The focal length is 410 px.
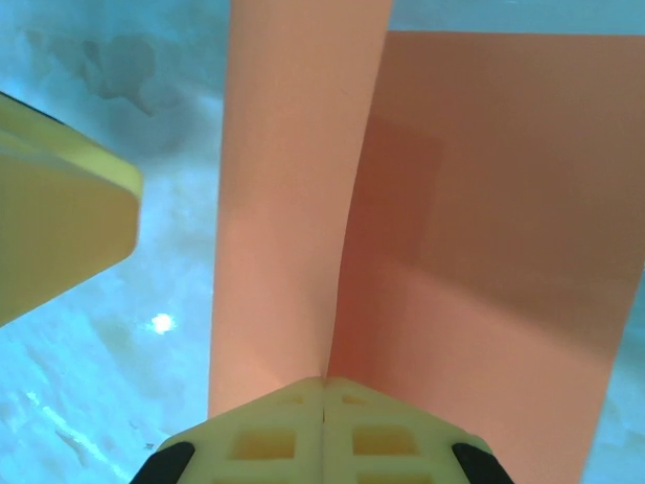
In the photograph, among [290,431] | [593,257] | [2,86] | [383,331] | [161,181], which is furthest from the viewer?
[2,86]

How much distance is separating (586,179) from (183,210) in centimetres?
13.2

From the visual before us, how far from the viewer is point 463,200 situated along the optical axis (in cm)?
11.6

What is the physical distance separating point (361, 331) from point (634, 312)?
0.07m

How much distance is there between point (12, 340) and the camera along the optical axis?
0.22 metres

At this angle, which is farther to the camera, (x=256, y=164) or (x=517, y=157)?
(x=256, y=164)

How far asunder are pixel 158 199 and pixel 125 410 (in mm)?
104

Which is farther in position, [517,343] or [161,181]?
[161,181]

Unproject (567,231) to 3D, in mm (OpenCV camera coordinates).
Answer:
(64, -3, 107)

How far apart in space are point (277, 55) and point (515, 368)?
0.12m

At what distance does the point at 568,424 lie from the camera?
0.377 ft

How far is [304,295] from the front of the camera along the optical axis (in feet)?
0.46

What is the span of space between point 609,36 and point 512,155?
0.03 m

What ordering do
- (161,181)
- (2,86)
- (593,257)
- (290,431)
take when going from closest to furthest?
(290,431) < (593,257) < (161,181) < (2,86)

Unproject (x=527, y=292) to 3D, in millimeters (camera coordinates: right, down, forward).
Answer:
(57, 14, 113)

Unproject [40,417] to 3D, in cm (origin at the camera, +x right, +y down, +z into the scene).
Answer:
(-15.4, 9.6, 22.1)

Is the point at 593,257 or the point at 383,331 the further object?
the point at 383,331

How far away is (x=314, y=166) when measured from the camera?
0.435 ft

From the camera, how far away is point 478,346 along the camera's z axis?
0.12 m

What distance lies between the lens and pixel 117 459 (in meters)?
0.20

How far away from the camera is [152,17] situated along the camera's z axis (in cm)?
14.8

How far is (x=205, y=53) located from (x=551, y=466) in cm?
17.1

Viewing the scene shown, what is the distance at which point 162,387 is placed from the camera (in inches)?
7.02
